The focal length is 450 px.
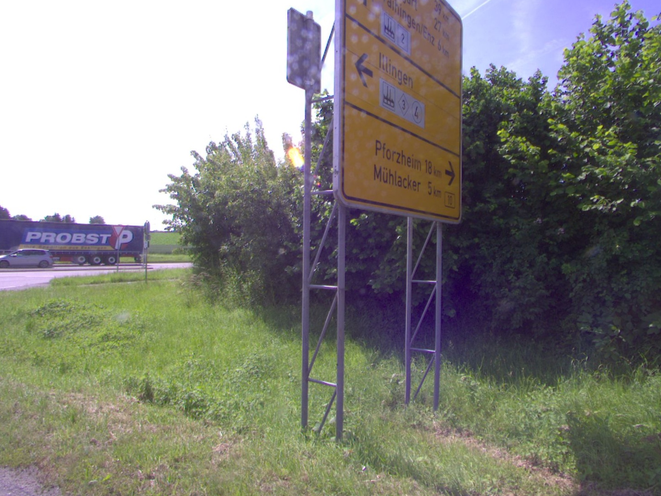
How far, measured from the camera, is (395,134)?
14.3 ft

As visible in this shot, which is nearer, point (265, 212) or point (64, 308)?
point (265, 212)

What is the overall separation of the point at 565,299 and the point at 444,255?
2.10m

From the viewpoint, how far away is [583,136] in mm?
7092

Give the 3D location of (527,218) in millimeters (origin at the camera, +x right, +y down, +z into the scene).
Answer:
(3288, -476, 7328)

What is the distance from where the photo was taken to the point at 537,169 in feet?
22.4

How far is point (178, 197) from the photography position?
1467 centimetres

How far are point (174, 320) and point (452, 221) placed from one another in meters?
7.06

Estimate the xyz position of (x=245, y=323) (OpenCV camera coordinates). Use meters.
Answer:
(-1.87, 1.59, 9.97)

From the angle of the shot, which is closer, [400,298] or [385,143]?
[385,143]

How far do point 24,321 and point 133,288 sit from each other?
26.5 feet

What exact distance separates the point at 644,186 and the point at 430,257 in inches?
126

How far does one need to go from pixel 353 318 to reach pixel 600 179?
5102mm

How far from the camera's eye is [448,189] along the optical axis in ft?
17.7

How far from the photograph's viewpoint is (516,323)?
6.78 metres

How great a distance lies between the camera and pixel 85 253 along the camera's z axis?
44.5m

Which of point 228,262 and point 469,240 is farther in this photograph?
point 228,262

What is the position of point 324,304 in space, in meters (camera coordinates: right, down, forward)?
(-0.14, 1.27, 10.40)

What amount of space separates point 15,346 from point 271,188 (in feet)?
17.0

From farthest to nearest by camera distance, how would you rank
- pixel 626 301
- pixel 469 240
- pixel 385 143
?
pixel 469 240 → pixel 626 301 → pixel 385 143

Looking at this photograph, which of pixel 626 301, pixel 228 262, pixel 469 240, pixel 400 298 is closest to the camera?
pixel 626 301

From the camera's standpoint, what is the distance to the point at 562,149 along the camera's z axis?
287 inches

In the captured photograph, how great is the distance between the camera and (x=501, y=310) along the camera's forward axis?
6.91 meters
